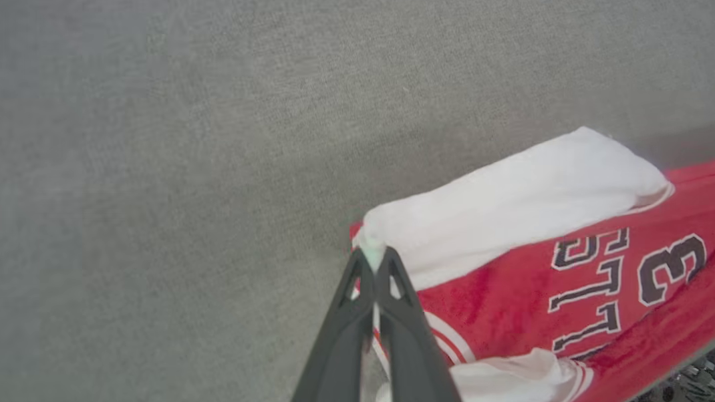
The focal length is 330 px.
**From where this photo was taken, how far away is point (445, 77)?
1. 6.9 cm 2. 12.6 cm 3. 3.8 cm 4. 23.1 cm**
4

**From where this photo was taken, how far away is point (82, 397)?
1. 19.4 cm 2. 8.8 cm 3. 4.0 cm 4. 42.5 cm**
1

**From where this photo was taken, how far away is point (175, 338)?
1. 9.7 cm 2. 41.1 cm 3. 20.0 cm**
3

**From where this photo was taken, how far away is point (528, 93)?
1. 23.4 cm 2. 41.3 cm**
1

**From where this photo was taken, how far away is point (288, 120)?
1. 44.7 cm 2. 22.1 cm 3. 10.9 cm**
2

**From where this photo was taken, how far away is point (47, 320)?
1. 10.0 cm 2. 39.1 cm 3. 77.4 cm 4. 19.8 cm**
4

